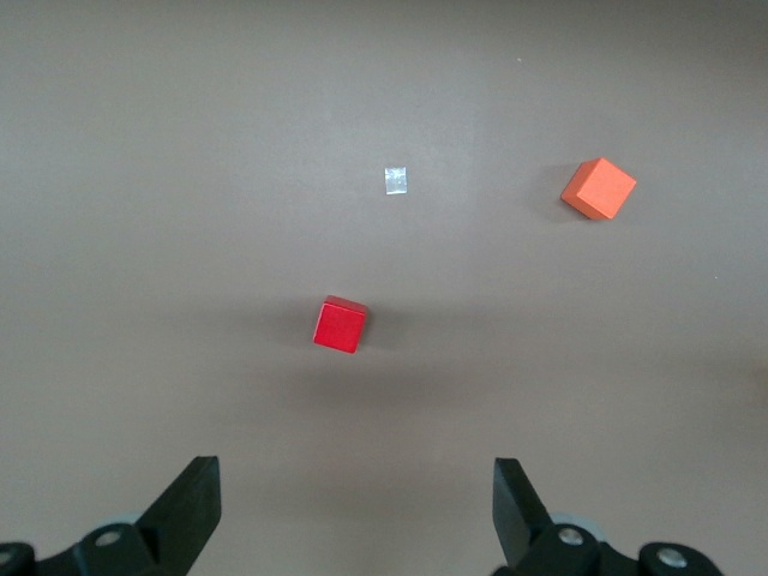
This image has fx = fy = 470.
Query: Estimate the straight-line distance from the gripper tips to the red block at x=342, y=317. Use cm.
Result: 35.5 centimetres.
